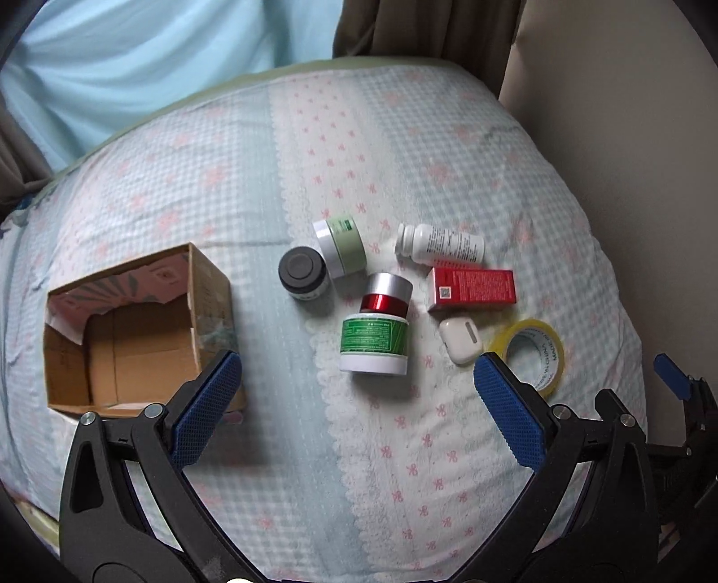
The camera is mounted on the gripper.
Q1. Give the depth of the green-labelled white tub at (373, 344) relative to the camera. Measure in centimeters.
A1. ~24.6 cm

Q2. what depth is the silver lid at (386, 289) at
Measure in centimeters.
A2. ~28.4 cm

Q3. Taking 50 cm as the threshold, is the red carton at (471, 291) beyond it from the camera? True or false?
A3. False

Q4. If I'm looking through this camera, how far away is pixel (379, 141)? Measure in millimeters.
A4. ~411 mm

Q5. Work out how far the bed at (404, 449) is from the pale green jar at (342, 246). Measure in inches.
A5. ~9.1 in

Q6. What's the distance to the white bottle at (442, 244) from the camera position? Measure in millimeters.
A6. ~303 mm

